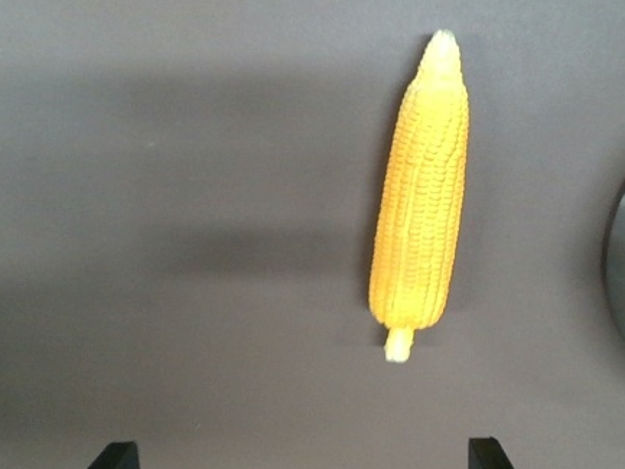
* **depth reading for the surface at (220, 139):** 36 cm.
* **distance the surface at (211, 116) to the surface at (562, 5):** 22 cm.
* **the surface at (205, 458) camera distance:** 43 cm.
* **the surface at (243, 300) depth estimate:** 39 cm.
* **the surface at (562, 5) range from camera:** 32 cm.
* **3D distance between the surface at (404, 328) and the surface at (312, 424):** 12 cm.
* **the surface at (312, 424) behind the surface at (404, 328) (depth):** 6 cm.
* **the surface at (211, 116) camera depth:** 36 cm.
